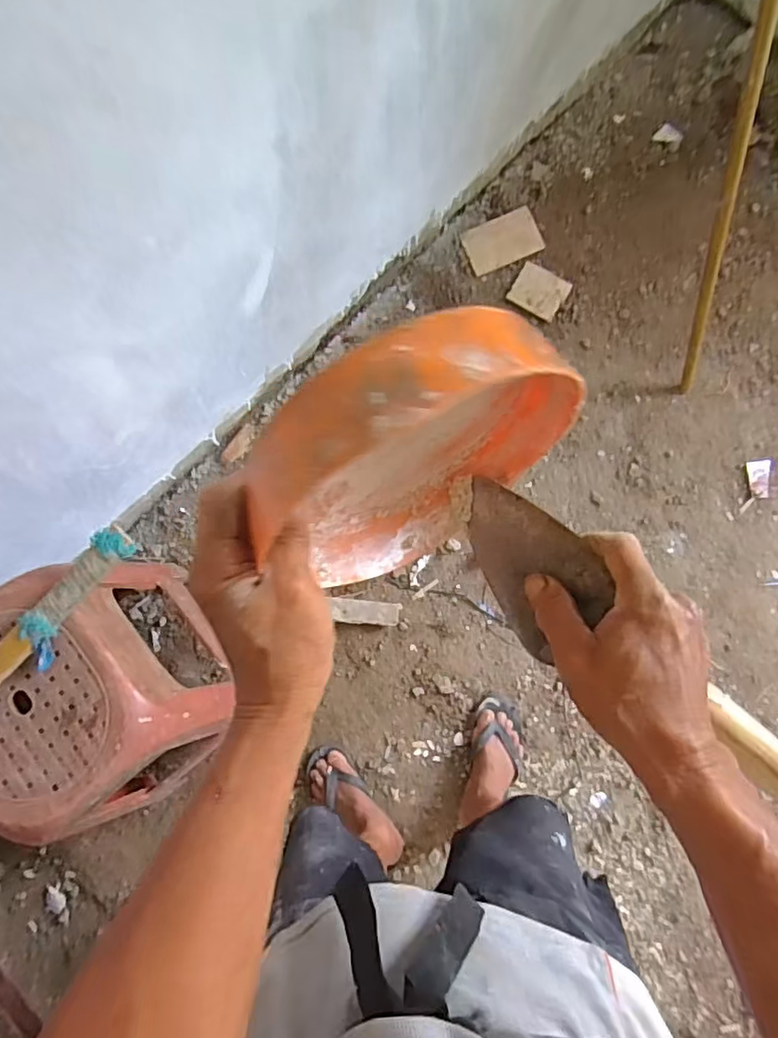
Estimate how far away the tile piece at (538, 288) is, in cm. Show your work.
Edge pixels: (516, 277), (563, 305)
Actual span: about 13.9 cm
Apparent span = sqrt((563 - 516)^2 + (305 - 277)^2) = 55 px
Focal length: about 570 px
Distance from the camera = focal length * actual span / apparent span = 570 * 13.9 / 55 = 144.1 cm
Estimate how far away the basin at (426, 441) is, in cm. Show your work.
Edge pixels: (256, 564), (534, 327)
Actual span: about 21.3 cm
Apparent span = sqrt((534 - 256)^2 + (564 - 327)^2) = 365 px
Distance from the camera = focal length * actual span / apparent span = 570 * 21.3 / 365 = 33.3 cm
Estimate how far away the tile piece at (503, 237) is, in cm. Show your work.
Edge pixels: (466, 257), (537, 226)
Actual span: about 20.0 cm
Apparent span = sqrt((537 - 466)^2 + (257 - 226)^2) = 77 px
Distance from the camera = focal length * actual span / apparent span = 570 * 20.0 / 77 = 148.1 cm
